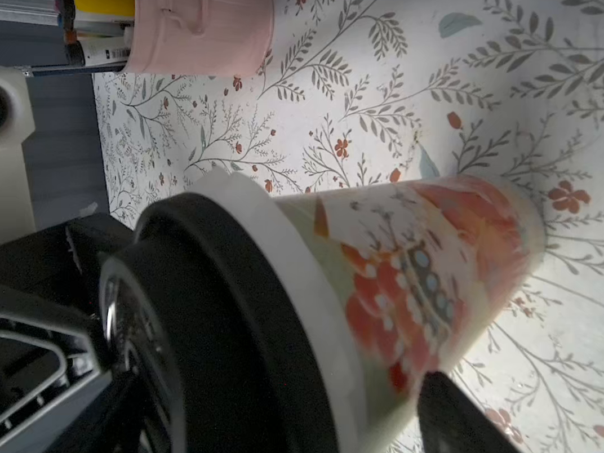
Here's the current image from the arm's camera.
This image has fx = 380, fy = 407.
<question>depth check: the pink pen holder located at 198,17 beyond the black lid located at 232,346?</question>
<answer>yep</answer>
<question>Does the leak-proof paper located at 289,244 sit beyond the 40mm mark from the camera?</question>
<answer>yep</answer>
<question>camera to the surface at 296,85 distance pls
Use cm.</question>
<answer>30.1cm</answer>
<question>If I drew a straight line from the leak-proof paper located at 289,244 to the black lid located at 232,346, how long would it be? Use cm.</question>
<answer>2.2cm</answer>
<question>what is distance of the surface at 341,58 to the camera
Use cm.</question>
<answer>26.2cm</answer>
